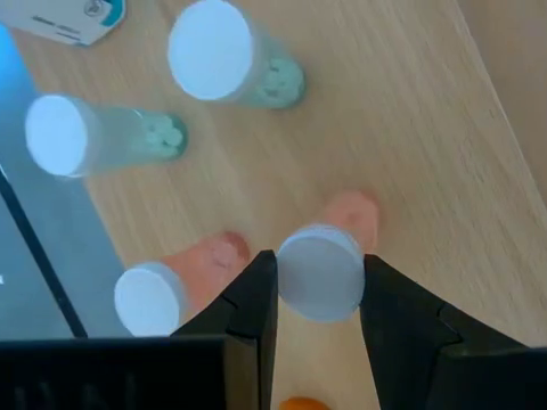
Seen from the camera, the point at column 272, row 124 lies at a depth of 164 millimeters.
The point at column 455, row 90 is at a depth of 137 millimeters.
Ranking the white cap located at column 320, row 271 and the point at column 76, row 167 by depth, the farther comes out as the point at column 76, row 167.
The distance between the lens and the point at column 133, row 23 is 178 millimeters.
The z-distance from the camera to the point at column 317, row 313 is 100 millimeters.
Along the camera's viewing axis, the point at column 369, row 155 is 152 millimeters out.
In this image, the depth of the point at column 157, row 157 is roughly 171 millimeters.
